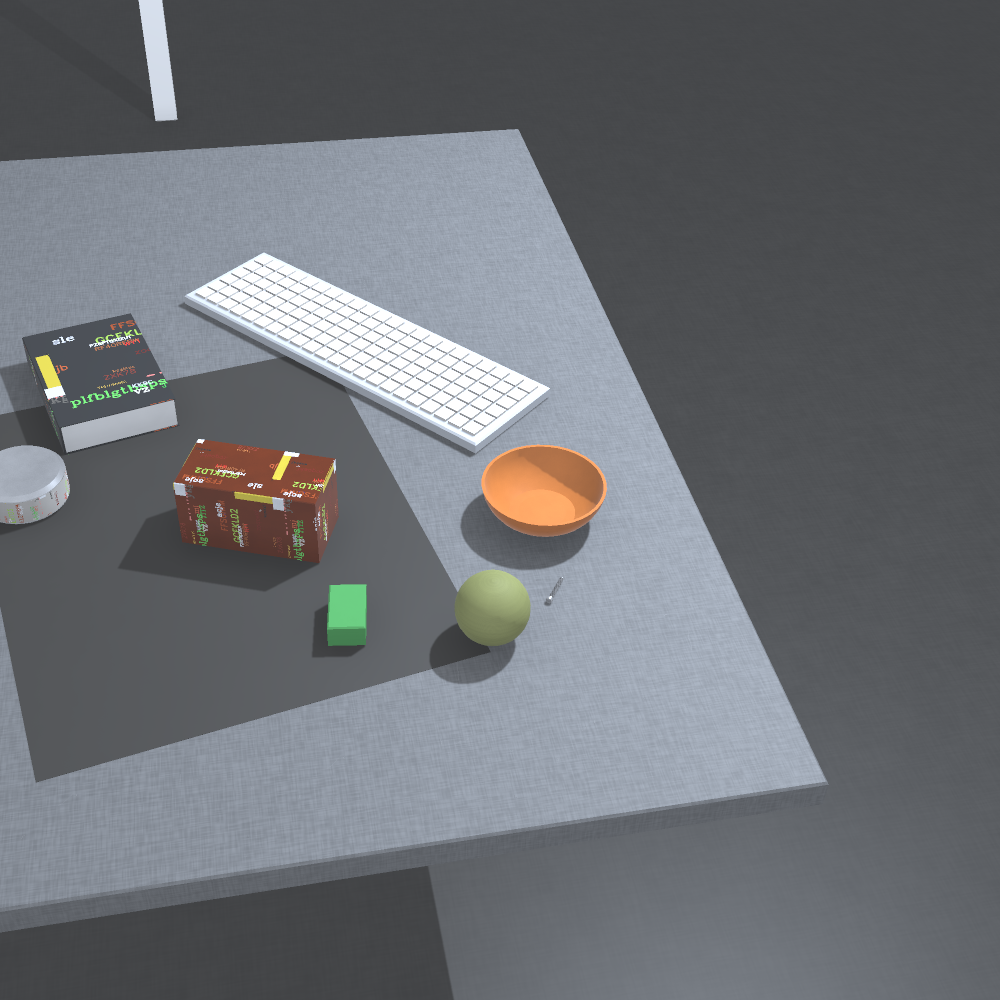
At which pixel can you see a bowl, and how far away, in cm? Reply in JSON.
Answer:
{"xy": [543, 489], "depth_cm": 136.7}

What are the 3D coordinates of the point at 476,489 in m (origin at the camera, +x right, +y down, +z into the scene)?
(-0.024, -0.011, 1.371)

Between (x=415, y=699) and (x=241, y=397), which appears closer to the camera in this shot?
(x=415, y=699)

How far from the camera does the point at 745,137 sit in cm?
353.7

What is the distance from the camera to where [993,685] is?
6.984ft

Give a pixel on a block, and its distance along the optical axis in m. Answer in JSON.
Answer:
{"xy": [347, 615], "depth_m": 1.200}

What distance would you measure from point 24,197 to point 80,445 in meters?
0.551

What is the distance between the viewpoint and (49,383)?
4.664 feet

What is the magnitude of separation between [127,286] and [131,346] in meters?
0.184

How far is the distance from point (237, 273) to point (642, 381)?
1.232 m

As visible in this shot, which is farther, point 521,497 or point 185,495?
point 521,497

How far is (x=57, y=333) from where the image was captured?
4.891ft

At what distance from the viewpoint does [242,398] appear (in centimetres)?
147.1

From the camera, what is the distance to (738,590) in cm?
227.0

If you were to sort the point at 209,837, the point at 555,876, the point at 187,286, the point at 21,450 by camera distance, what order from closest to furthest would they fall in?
the point at 209,837 → the point at 21,450 → the point at 187,286 → the point at 555,876

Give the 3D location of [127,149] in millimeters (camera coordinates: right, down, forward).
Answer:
(-919, -864, 3376)

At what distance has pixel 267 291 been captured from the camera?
1.605 m

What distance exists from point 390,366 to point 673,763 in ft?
1.918

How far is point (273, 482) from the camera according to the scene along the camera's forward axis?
125.4 centimetres
